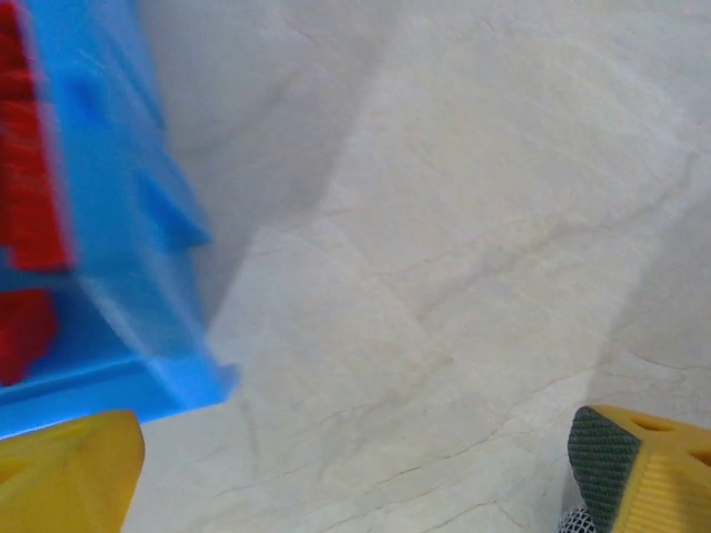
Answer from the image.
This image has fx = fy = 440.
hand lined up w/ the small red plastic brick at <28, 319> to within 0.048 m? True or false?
false

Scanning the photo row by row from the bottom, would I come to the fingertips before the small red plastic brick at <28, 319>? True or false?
true

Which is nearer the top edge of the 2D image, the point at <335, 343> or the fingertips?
the point at <335, 343>

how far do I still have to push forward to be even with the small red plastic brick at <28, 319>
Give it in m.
approximately 0.061 m

